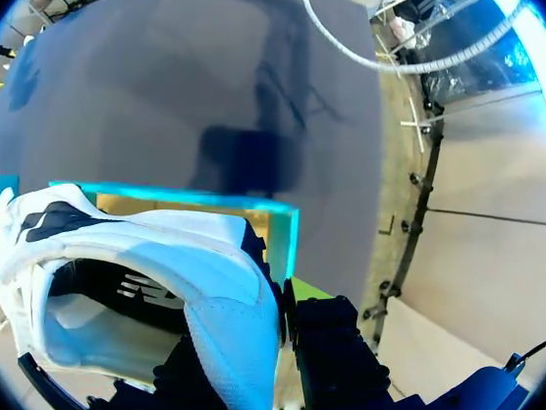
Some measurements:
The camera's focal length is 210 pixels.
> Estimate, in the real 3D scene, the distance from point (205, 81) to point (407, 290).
1.613 metres
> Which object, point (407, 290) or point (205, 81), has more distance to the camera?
Point (407, 290)
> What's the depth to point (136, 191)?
0.202 metres
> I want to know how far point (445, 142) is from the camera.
1.193 metres
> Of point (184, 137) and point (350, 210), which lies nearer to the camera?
Point (184, 137)
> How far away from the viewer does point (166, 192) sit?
0.222 metres
